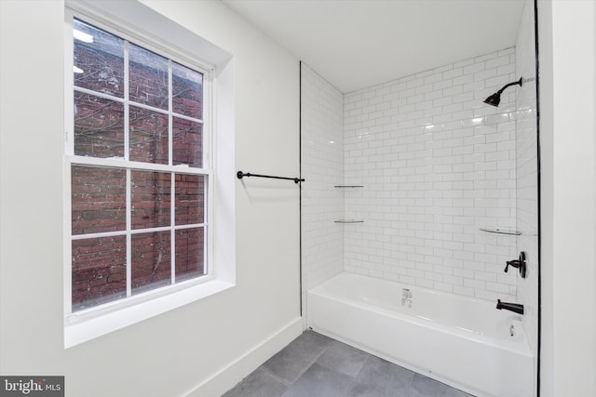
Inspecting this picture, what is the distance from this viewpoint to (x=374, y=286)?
289cm

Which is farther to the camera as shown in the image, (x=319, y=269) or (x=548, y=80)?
(x=319, y=269)

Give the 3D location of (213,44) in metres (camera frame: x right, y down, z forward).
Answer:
(-0.55, -1.01, 1.66)

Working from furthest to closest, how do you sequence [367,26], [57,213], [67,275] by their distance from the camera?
[367,26] > [67,275] > [57,213]

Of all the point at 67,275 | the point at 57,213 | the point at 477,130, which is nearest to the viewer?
the point at 57,213

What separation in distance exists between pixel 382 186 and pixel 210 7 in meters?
2.26

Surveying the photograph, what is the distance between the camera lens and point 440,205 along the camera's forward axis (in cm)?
255

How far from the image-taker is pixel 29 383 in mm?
979

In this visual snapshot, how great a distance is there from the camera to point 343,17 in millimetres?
1834

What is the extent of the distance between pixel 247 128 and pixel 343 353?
200 cm

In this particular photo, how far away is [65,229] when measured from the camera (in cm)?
122

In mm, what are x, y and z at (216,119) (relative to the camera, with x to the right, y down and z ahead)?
(-607, -590, 1890)

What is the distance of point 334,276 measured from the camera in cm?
294

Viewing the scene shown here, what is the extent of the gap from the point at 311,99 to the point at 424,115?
117 cm

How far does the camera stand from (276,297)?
2.16 m

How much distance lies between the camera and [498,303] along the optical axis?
174 cm

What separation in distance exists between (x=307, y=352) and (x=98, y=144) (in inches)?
82.9

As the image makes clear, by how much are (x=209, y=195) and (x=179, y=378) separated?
114 centimetres

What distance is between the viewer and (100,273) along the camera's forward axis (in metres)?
1.36

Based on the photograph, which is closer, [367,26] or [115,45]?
[115,45]

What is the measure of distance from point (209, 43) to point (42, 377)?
189 centimetres

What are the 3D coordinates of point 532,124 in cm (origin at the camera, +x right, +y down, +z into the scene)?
(139, -44, 150)

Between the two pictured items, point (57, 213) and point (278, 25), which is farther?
point (278, 25)
